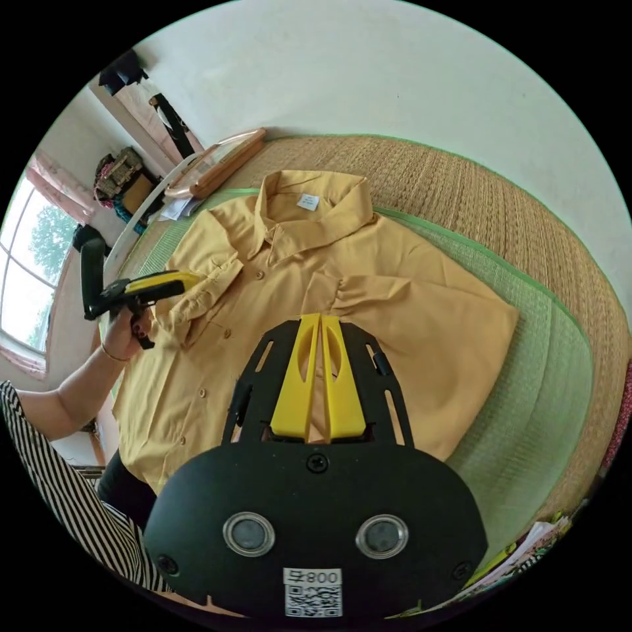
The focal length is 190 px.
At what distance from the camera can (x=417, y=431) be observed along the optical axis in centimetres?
21.8

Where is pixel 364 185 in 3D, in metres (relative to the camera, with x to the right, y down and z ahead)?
(0.081, -0.248, 0.276)

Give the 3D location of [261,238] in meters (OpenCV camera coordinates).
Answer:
(-0.129, -0.183, 0.369)

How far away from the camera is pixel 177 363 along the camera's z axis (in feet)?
1.180

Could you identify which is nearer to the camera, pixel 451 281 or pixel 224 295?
pixel 451 281

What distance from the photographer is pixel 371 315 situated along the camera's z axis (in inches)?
11.12

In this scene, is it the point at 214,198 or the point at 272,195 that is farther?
the point at 214,198

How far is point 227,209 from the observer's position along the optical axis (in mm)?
453

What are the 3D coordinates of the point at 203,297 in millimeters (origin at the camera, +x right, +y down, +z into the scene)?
(-245, -53, 340)

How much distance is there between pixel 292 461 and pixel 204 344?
0.387m

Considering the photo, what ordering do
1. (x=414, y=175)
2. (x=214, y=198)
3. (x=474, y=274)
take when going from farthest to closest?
(x=214, y=198) → (x=414, y=175) → (x=474, y=274)

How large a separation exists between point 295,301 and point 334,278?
7.9 cm

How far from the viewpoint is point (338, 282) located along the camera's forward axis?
302 millimetres

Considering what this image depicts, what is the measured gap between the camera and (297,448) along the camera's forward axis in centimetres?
4.9

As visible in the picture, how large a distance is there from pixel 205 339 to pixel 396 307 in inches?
14.88

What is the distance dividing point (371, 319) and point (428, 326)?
0.090 m

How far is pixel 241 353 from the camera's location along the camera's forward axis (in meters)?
0.307

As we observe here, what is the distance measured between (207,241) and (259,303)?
1.018 ft

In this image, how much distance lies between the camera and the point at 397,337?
0.263 metres

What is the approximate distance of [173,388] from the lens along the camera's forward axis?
345mm

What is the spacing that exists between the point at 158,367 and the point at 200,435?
233mm

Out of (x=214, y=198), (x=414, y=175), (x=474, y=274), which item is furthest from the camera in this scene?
(x=214, y=198)

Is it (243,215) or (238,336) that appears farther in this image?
(243,215)
